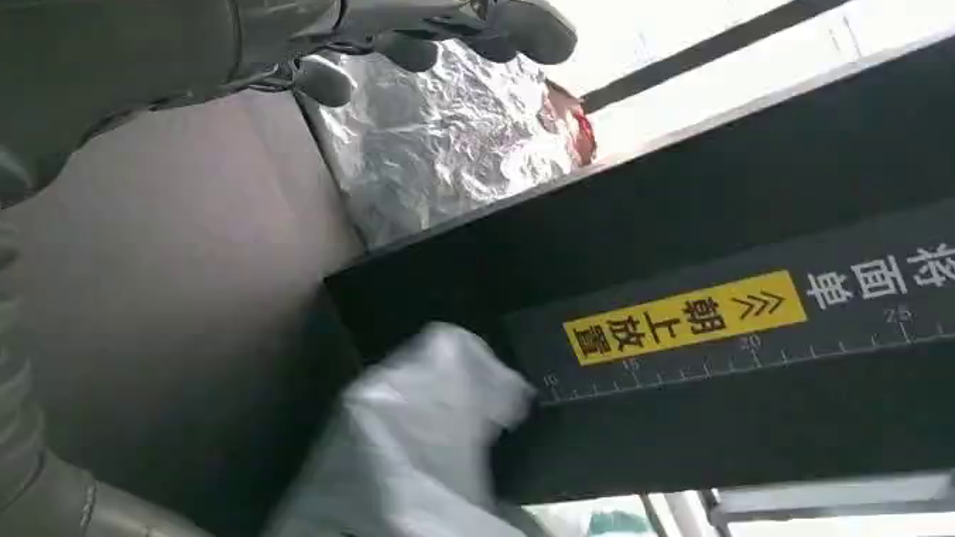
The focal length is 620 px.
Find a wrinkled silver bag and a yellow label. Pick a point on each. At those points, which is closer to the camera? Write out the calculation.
Wrinkled silver bag: pixel (442, 142), depth ≈ 38.4 cm
Yellow label: pixel (755, 304), depth ≈ 21.8 cm
Depths: 21.8 < 38.4
Closer to the camera: yellow label
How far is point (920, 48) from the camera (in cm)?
17.9
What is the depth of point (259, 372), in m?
0.262
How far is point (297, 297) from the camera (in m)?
0.295
